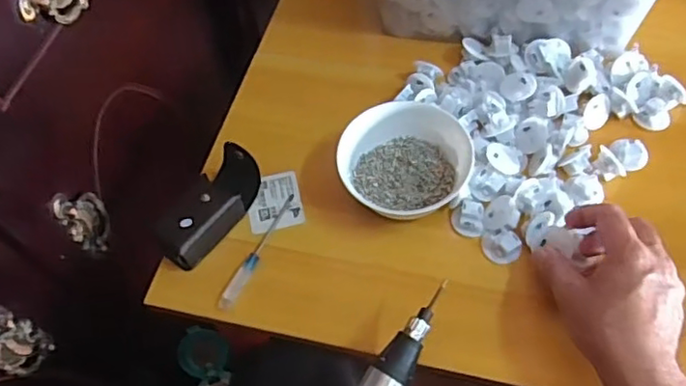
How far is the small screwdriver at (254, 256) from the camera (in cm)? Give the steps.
Edge pixels: (293, 194), (221, 308)
Actual span across the line of sight ≈ 11.9 cm
Apparent span = √((293 − 221)² + (308 − 194)²) = 135 px
Focal length ≈ 620 px
Distance = focal length × actual span ÷ apparent span = 620 × 11.9 ÷ 135 = 54.7 cm
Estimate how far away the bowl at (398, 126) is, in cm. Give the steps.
Edge pixels: (335, 160), (474, 160)
Actual span across the line of sight ≈ 12.7 cm
Apparent span = 474 − 335 = 139 px
Distance = focal length × actual span ÷ apparent span = 620 × 12.7 ÷ 139 = 56.6 cm
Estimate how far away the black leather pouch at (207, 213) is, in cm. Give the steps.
Edge pixels: (253, 157), (165, 257)
Actual span across the line of sight ≈ 11.8 cm
Apparent span = √((253 − 165)² + (257 − 157)²) = 133 px
Distance = focal length × actual span ÷ apparent span = 620 × 11.8 ÷ 133 = 55.0 cm
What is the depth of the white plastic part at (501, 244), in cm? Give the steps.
Edge pixels: (480, 245), (522, 245)
Actual span across the line of sight ≈ 3.6 cm
Apparent span = 522 − 480 = 42 px
Distance = focal length × actual span ÷ apparent span = 620 × 3.6 ÷ 42 = 53.1 cm
